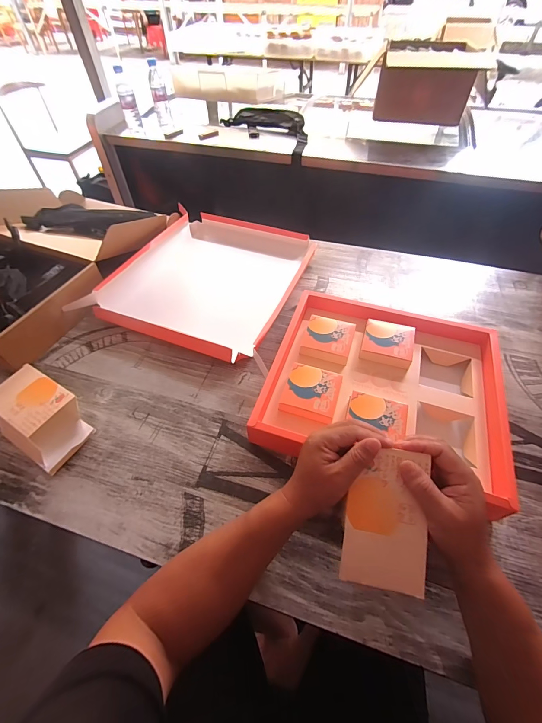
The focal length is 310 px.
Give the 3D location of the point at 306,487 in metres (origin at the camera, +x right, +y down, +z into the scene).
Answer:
(0.040, 0.142, 0.353)

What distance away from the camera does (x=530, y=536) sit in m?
0.42

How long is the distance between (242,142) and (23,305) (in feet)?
2.95

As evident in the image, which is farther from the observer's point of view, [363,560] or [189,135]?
[189,135]

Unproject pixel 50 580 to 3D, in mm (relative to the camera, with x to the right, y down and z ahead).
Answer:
(-695, 689, 989)

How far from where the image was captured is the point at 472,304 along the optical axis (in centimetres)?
69.0

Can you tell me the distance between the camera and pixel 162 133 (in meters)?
1.17

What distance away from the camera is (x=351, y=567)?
1.060 ft

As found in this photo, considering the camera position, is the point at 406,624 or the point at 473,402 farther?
the point at 473,402

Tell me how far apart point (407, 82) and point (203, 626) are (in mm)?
1528

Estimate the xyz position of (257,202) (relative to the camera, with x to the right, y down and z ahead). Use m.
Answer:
(-0.080, -0.969, 1.911)

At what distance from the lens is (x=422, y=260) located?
0.80 meters

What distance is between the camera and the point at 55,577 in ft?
3.24

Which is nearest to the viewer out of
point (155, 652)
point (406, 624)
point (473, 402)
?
point (155, 652)

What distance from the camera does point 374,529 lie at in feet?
1.10

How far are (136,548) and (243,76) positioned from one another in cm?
158.4

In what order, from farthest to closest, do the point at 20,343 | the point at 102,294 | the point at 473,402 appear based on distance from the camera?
the point at 102,294 > the point at 20,343 > the point at 473,402

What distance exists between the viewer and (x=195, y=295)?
731mm

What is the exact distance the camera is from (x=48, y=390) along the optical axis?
0.51 metres

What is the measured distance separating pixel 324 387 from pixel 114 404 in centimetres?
36.6

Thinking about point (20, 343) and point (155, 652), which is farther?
point (20, 343)

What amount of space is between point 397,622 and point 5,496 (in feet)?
1.82

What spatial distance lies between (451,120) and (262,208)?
1075mm
